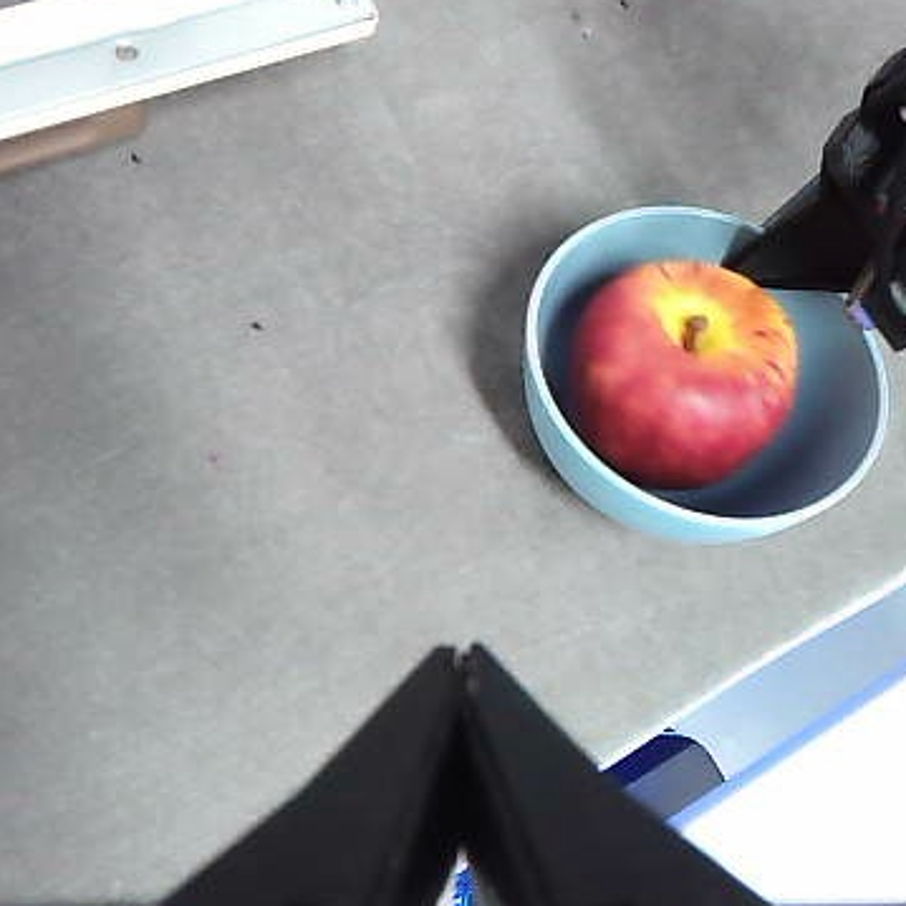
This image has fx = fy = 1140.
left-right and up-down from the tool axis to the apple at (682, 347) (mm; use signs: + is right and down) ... [+69, +24]
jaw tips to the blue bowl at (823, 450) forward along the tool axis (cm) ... 25.2
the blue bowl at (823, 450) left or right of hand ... right
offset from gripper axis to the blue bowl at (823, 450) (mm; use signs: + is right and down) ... [+120, +62]
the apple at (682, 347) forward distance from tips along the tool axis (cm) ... 24.2
